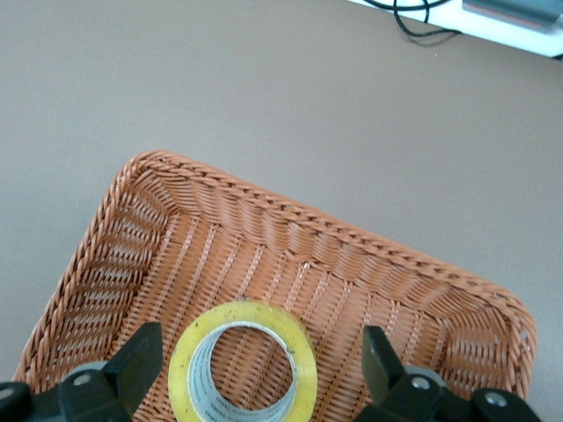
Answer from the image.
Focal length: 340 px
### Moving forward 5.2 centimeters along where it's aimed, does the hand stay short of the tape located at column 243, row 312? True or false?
true

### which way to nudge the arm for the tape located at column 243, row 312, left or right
left

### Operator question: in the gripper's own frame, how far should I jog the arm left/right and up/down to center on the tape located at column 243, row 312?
left: 2.1 centimeters, down: 2.2 centimeters

